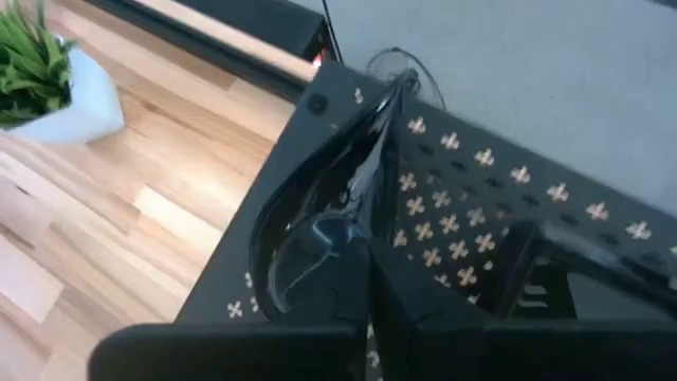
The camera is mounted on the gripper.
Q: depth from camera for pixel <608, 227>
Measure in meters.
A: 0.134 meters
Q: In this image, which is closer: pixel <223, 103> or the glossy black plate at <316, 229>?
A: The glossy black plate at <316, 229>
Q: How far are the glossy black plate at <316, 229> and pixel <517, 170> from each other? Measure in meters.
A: 0.087 meters
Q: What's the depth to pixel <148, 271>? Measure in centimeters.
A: 30.8 centimeters
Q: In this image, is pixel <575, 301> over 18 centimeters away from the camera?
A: No
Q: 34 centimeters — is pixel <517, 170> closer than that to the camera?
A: Yes
